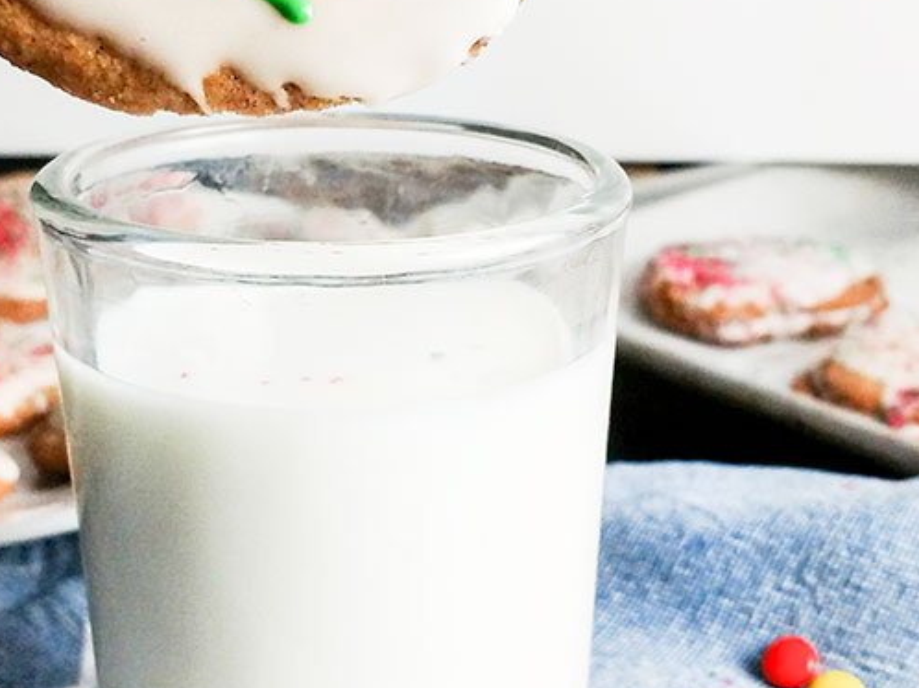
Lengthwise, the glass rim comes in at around 6.9 cm.
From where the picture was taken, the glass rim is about 28.0 cm away.
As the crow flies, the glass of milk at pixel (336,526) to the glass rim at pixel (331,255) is 3.2 cm.
